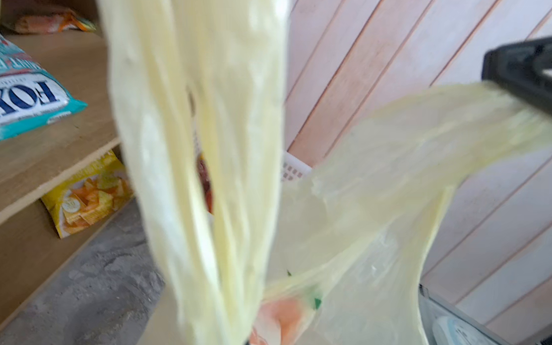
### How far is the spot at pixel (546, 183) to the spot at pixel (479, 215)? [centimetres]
10.4cm

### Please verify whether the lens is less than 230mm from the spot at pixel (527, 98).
Yes

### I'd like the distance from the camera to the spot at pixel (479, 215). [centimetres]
66.9cm

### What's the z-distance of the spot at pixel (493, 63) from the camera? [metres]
0.154m

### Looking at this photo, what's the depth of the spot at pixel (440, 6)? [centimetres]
54.9cm

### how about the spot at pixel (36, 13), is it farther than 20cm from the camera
Yes

